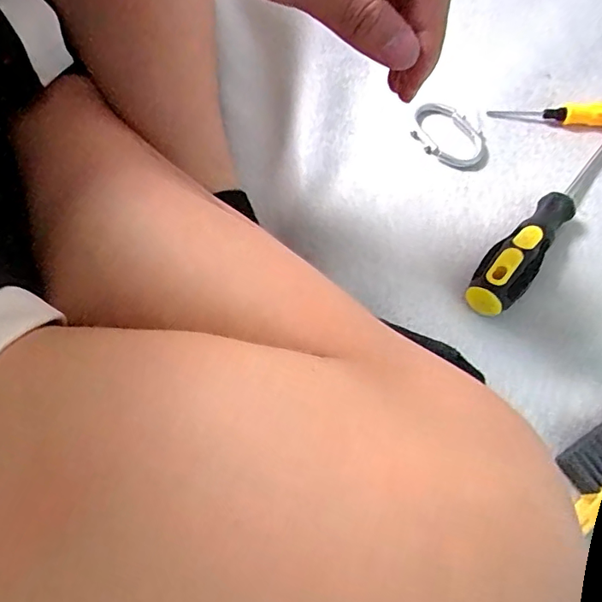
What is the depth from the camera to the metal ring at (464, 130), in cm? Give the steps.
Edges: (414, 114), (486, 160)
Real size across the view ≈ 6.7 cm
Size in pixels = √((486 - 414)² + (160 - 114)²) = 85 px
Focal length ≈ 500 px
Depth = focal length · real size / size in pixels = 500 · 6.7 / 85 = 39.4 cm
